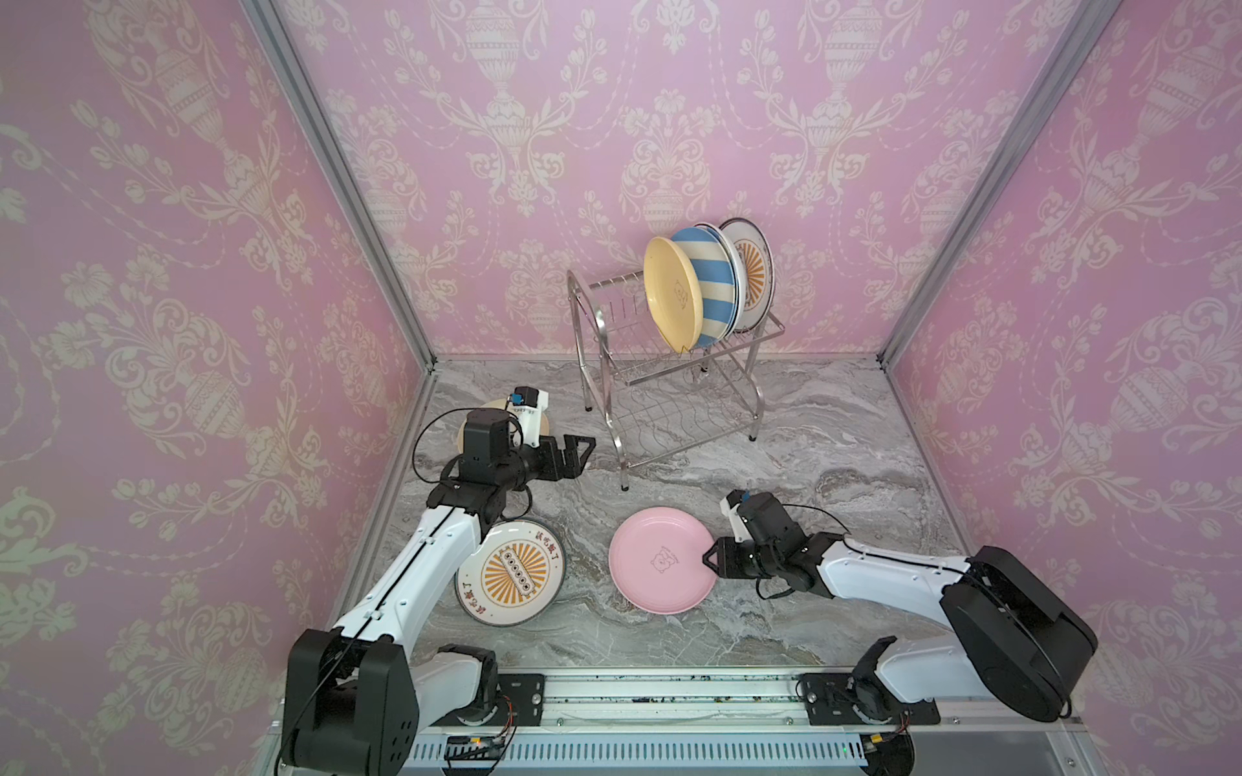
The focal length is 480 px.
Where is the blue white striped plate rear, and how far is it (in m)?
(719, 289), 0.790 m
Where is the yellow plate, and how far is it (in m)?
(673, 301), 0.860 m
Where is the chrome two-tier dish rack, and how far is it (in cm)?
(656, 402), 107.6 cm
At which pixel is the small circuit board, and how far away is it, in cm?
(458, 746), 74.5 cm
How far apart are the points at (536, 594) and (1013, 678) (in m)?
0.672
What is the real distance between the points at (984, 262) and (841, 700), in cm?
84.7
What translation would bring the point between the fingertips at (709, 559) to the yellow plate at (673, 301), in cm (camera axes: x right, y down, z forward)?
-6.8, -47.3, -2.9
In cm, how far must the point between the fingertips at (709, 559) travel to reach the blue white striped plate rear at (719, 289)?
48.7
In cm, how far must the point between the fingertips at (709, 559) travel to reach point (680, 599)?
9.2
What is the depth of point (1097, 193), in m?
0.718
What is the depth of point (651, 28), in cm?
73.5
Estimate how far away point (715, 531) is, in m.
0.942
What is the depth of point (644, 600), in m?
0.846
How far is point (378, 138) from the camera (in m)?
0.860
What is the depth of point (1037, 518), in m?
0.816
